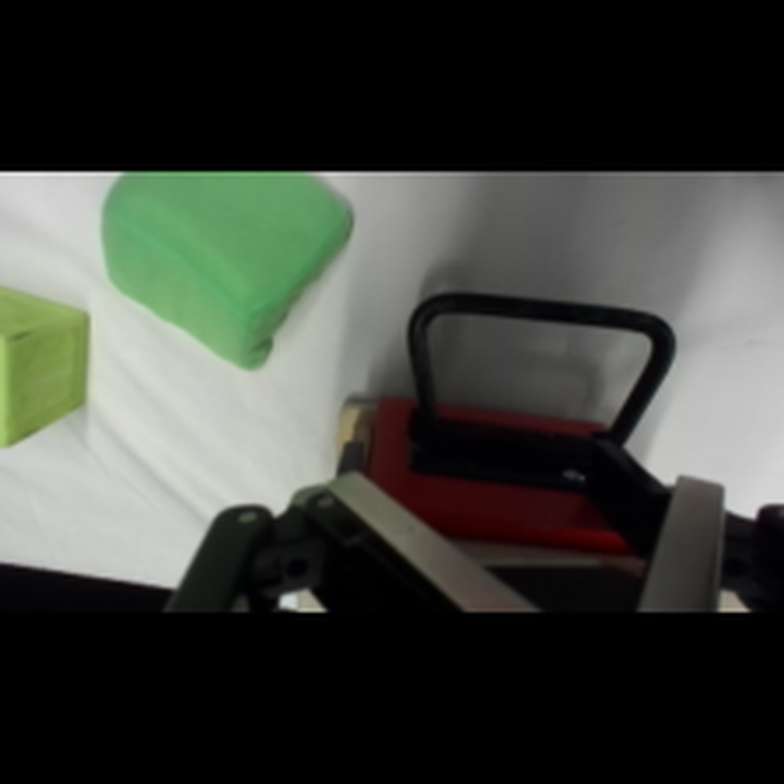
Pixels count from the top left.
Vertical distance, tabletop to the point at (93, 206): 0 inches.
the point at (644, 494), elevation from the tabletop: 5 inches.
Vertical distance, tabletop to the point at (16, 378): 2 inches.
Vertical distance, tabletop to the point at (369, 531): 6 inches.
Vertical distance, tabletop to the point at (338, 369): 0 inches.
